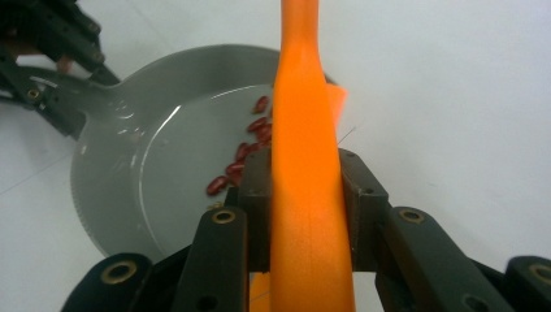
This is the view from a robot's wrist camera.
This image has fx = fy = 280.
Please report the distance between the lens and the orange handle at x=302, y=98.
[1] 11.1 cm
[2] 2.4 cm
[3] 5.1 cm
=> [1] 11.1 cm
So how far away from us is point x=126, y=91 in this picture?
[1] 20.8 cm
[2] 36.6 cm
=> [1] 20.8 cm
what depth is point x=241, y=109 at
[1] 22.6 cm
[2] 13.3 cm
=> [1] 22.6 cm
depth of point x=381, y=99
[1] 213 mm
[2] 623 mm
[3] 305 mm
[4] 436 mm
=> [1] 213 mm
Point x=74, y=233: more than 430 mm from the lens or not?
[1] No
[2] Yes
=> [1] No
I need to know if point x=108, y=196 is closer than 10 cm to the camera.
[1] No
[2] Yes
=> [1] No
